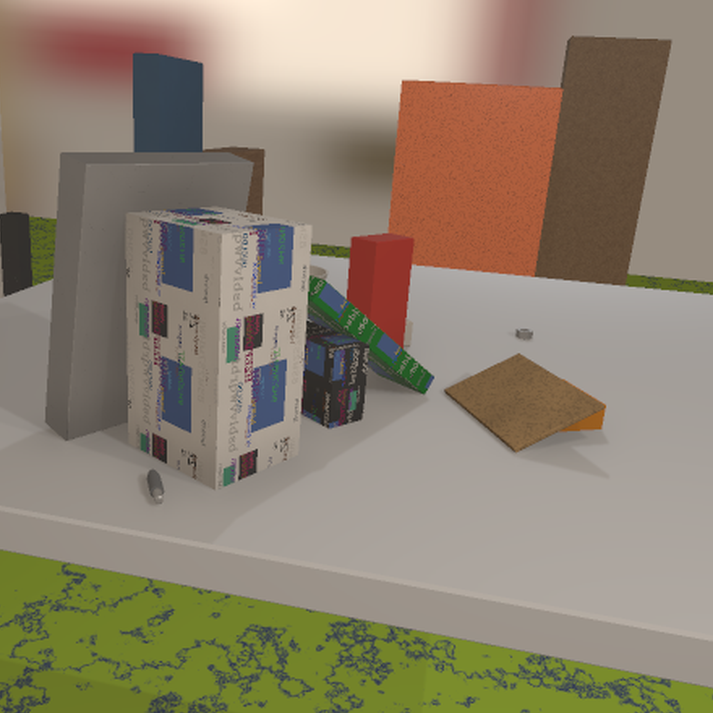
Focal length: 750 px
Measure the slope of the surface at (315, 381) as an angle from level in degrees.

90 deg

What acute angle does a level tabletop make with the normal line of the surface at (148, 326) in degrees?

0 deg

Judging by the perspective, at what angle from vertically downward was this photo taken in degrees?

72 deg

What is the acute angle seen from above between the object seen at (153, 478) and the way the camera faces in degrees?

23 deg

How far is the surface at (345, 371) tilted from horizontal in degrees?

90 deg

